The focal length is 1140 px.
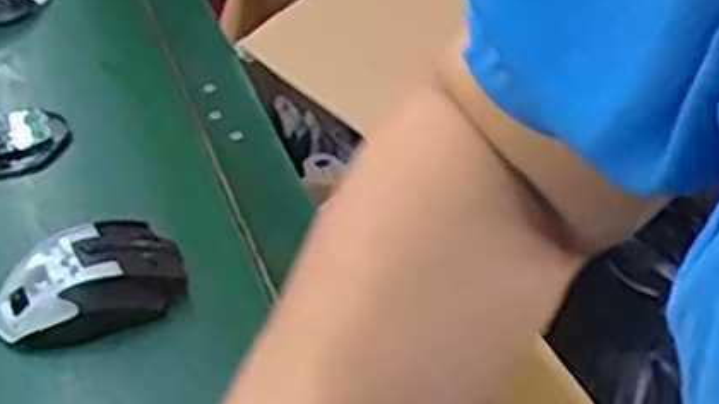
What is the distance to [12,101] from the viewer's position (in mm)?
848

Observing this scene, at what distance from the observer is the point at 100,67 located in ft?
3.062

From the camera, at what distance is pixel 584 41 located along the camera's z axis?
0.259m

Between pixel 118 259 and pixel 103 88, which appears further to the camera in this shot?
pixel 103 88

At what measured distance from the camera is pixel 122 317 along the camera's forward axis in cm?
66.5

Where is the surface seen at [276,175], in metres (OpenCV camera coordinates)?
(-0.060, -0.019, 0.816)

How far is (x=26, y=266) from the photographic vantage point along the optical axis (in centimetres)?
67.4

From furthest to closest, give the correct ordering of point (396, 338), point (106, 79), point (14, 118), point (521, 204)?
point (106, 79)
point (14, 118)
point (521, 204)
point (396, 338)

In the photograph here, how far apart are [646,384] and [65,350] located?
14.26 inches

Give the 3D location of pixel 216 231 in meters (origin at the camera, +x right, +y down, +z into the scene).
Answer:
(-0.093, 0.020, 0.740)

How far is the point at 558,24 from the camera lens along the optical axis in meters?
0.264

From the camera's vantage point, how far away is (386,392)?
0.922 ft

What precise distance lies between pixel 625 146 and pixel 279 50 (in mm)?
555

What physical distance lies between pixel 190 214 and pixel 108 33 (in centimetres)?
32.5

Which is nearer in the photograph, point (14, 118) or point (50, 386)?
point (50, 386)

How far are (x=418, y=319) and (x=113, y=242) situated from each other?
42.4cm

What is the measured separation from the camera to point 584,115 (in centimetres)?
26.6

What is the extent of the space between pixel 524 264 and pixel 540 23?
94 mm

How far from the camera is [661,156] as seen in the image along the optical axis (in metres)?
0.252

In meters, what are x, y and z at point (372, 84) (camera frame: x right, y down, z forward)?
(0.010, -0.089, 0.864)

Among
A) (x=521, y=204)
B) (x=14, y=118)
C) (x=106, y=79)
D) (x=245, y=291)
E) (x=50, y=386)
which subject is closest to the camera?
(x=521, y=204)

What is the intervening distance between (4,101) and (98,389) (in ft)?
0.957

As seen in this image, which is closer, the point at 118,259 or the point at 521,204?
the point at 521,204
